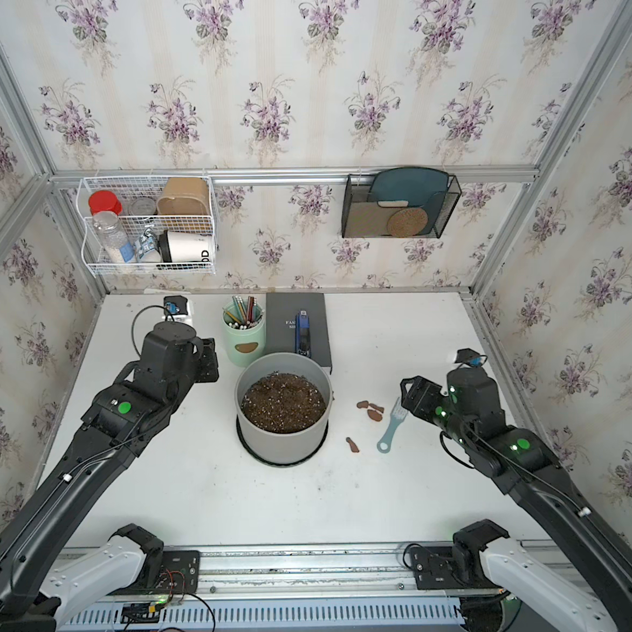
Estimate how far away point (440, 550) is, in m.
0.77
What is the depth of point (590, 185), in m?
0.84
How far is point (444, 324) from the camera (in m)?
1.14
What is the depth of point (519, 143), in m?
0.93
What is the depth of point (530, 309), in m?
1.06
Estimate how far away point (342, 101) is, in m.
0.87
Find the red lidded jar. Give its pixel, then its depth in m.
(102, 200), 0.932 m
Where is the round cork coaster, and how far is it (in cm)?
(404, 223), 99.2 cm
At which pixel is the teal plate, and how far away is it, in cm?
(423, 187), 95.0 cm
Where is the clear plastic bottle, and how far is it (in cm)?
(111, 241), 92.2 cm
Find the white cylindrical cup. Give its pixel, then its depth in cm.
(174, 247), 94.2 cm
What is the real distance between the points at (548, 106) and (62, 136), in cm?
109.3
